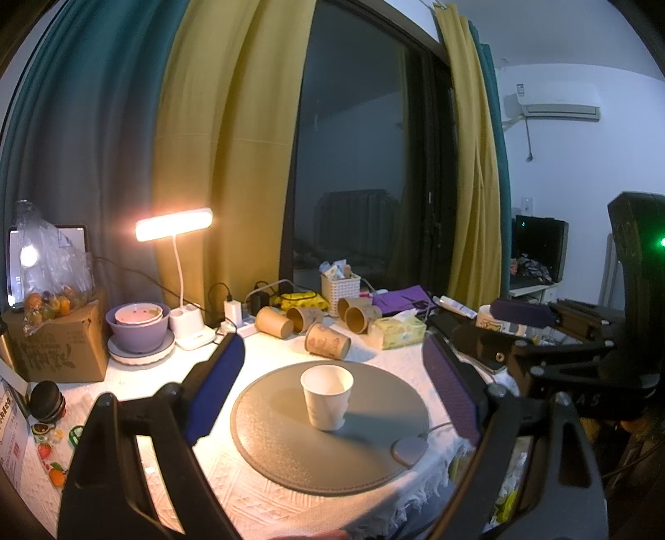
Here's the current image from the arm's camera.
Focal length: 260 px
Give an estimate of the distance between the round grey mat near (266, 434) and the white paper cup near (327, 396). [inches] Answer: Close to 5 in.
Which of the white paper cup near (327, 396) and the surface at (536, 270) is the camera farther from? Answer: The surface at (536, 270) is further.
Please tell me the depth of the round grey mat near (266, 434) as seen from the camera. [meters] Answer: It's 0.31 m away.
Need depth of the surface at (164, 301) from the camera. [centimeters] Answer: The camera is 54 cm from the surface at (164, 301).
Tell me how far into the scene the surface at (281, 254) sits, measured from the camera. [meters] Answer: It's roughly 0.77 m from the lens.
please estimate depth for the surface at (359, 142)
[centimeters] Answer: Approximately 102 cm.
